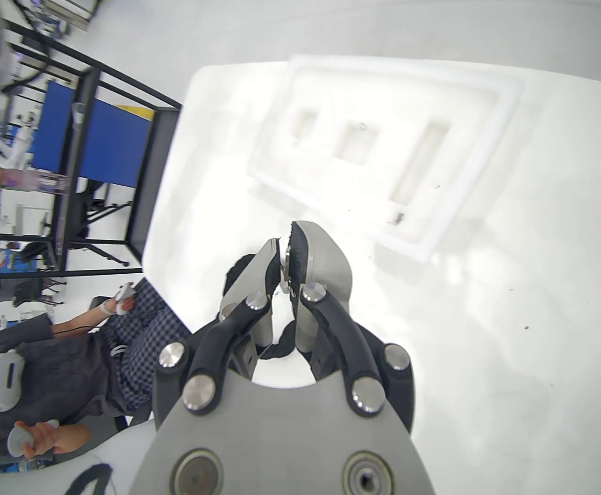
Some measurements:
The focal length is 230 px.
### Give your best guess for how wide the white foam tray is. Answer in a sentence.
The true width of the white foam tray is 0.212 meters.

